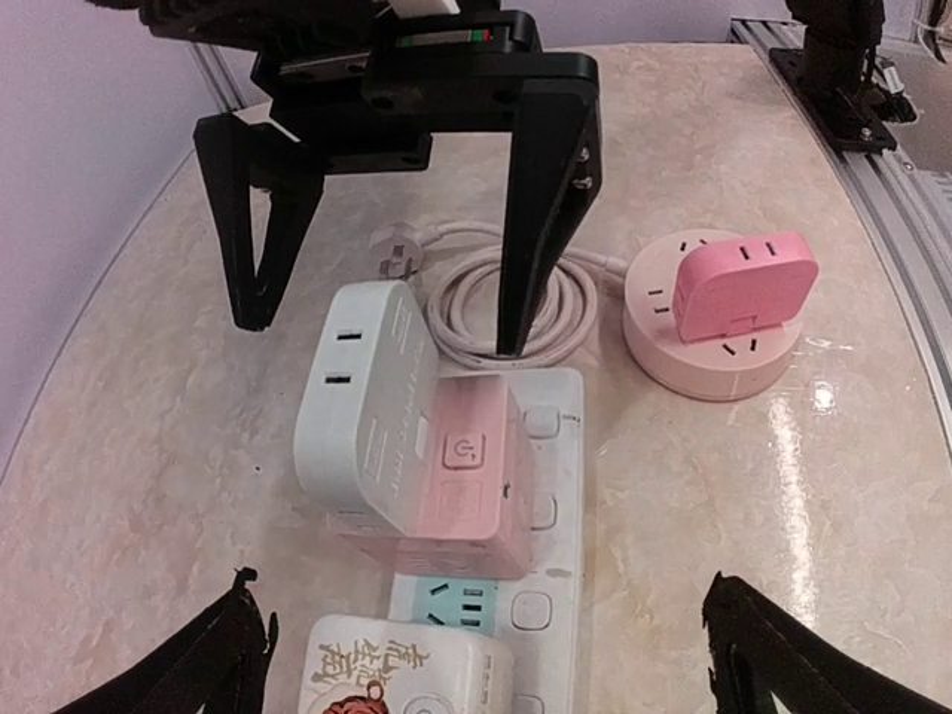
Q1. how do i move the hand so it points straight at the white plug at <362, 435>, left/right and up/down
A1. left: 1.1in, then up: 0.8in

Q2. how do i move the hand so it points straight at the pink adapter at <692, 313>, left/right and up/down
A2. right: 3.7in, then up: 0.4in

Q3. Say the depth of the pink adapter at <692, 313>.
A3. roughly 8.6in

Q4. What's the approach distance from the fingertips to the white plug at <362, 435>?
A4. roughly 1.4in

